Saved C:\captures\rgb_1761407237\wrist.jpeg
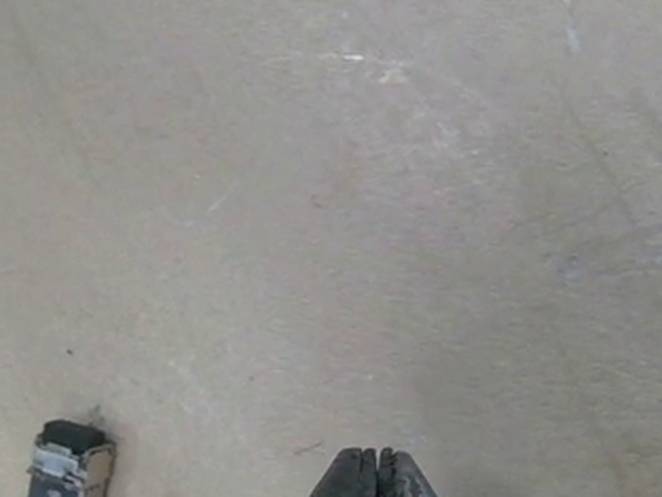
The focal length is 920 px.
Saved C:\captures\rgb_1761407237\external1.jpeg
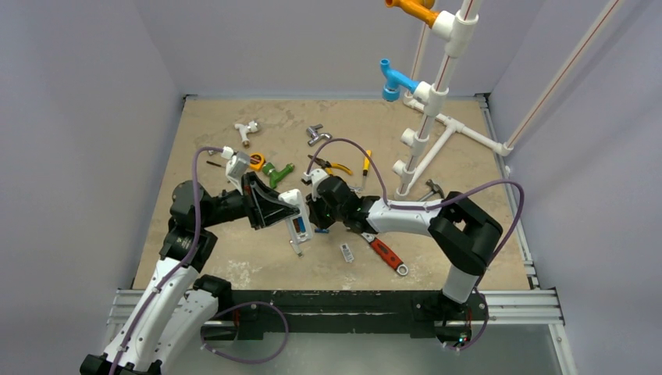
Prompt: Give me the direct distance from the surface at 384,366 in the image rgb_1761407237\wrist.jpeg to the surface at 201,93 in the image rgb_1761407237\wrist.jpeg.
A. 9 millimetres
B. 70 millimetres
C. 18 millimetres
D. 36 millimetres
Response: B.

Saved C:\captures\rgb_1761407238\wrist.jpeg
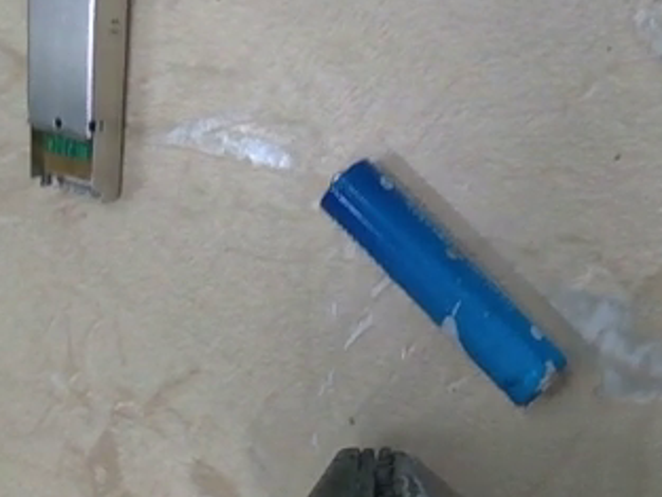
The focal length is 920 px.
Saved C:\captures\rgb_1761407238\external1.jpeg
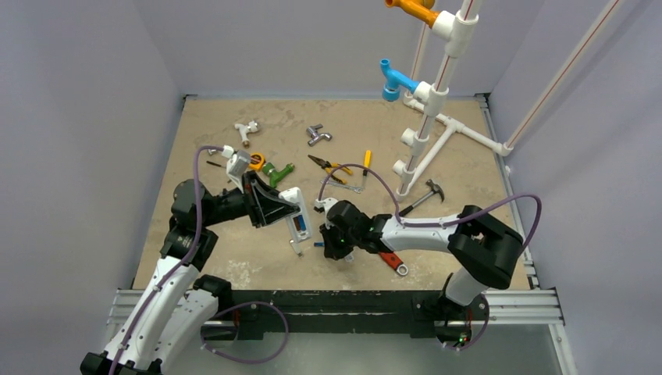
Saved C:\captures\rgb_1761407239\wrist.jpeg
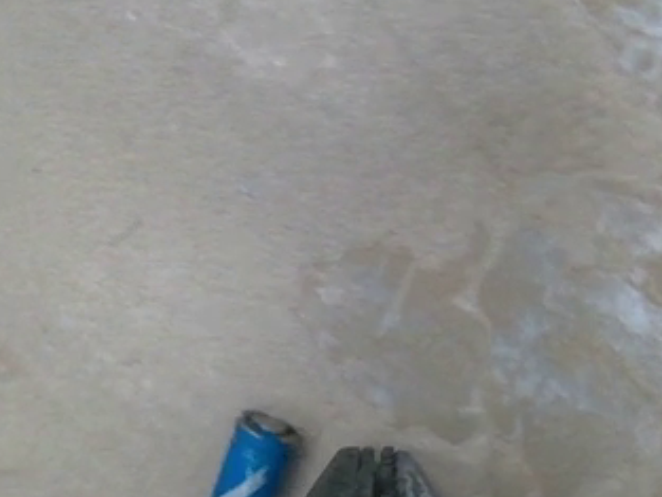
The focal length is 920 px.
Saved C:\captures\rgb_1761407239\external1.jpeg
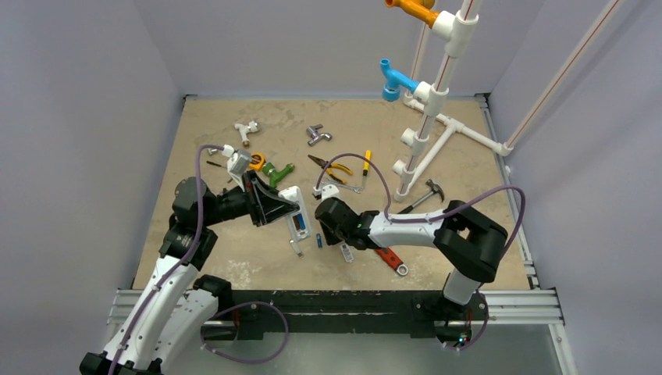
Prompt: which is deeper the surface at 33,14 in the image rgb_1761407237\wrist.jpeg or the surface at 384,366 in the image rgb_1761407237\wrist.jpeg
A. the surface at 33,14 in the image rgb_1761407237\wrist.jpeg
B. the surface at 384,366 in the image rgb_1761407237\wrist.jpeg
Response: A.

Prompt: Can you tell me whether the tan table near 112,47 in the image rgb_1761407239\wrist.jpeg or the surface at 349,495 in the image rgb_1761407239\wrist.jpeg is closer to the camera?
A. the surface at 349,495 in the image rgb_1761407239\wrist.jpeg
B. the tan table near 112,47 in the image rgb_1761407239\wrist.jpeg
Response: A.

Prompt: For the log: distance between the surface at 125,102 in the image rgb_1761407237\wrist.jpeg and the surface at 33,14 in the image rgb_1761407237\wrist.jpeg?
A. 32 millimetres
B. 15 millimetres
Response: A.

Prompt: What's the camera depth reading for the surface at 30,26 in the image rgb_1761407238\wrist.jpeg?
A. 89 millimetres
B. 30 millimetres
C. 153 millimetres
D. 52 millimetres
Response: C.

